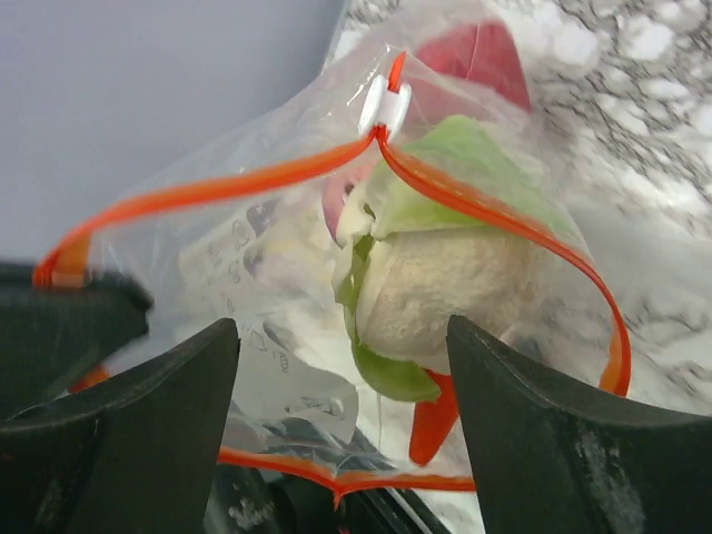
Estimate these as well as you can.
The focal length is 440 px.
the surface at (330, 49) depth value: 46.9cm
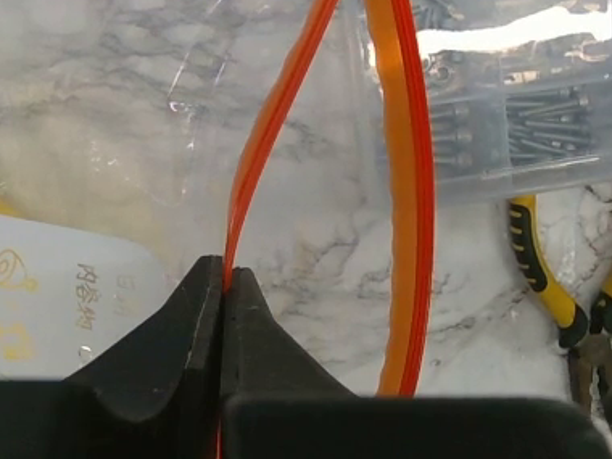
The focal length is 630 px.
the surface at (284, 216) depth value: 33.3cm
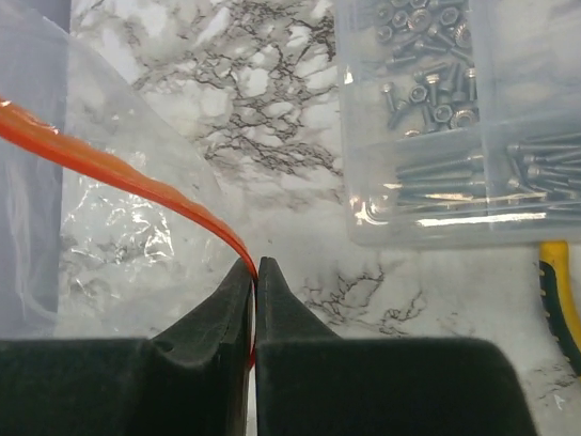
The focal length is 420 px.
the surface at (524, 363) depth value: 20.6cm
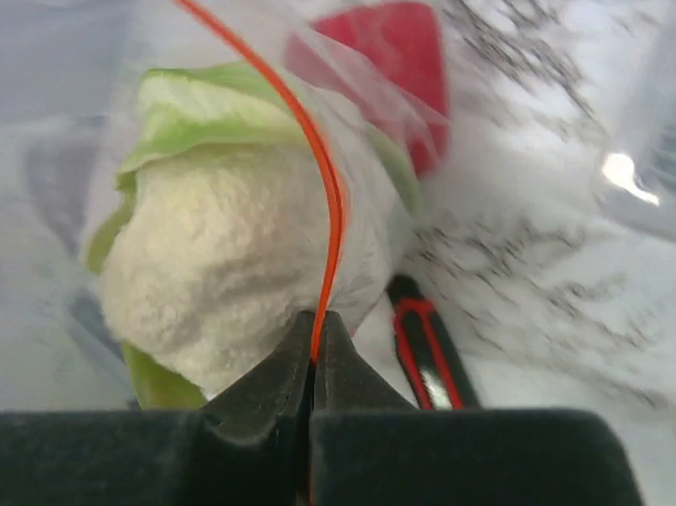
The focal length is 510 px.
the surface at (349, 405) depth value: 8.0cm
